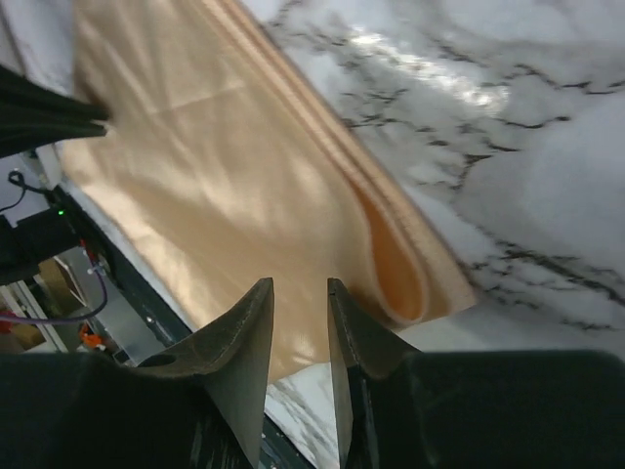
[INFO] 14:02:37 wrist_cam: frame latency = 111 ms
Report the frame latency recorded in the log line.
The recorded frame latency is 111 ms.
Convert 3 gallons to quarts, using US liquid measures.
12 quarts
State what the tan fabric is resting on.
The tan fabric is lying on a white and grey marble-patterned surface.
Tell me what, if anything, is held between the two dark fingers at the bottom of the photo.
nothing visible
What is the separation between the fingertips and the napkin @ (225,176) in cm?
The distance from the fingertips to the napkin @ (225,176) is 8 centimetres.
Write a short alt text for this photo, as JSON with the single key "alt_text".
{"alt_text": "Dark gripper fingers above a folded tan cloth on a marble-patterned surface"}
